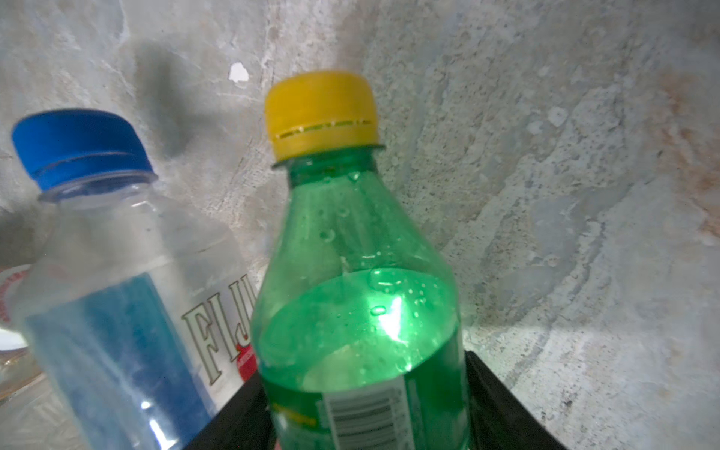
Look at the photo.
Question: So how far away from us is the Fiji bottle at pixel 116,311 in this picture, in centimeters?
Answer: I'd estimate 8.0 cm.

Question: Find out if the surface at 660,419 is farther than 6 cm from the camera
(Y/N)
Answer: Y

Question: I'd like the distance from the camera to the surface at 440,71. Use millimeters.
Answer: About 92 mm.

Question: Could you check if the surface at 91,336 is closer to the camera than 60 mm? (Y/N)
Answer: N

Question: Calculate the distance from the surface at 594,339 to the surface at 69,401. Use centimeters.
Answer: Approximately 18.7 cm.

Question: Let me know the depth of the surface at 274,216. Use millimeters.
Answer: Around 114 mm.

